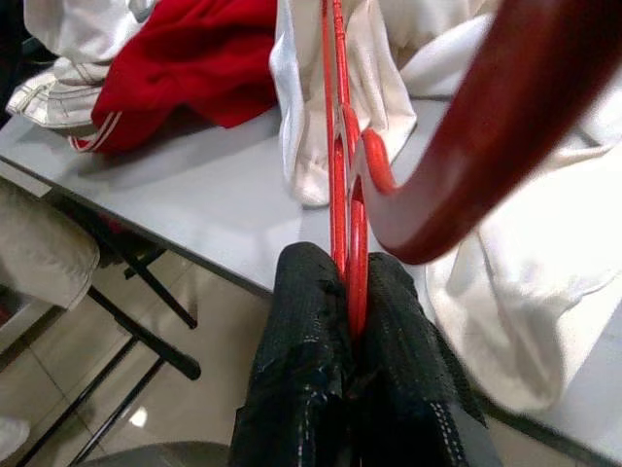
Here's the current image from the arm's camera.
Query: Point x=373, y=358 nearer to the lens than point x=159, y=289?
Result: Yes.
Query: Please tell me the depth of point x=544, y=401 as seen from the camera. (in cm) A rough figure will do.
Result: Approx. 12 cm.
Query: Compute the depth of point x=382, y=88 in camera coordinates. (in cm) A rough figure will do.
Result: Approx. 25 cm.
Query: From this vantage point, how far off is point x=97, y=424, in cm? A rough figure will do.
Result: Approx. 99 cm.
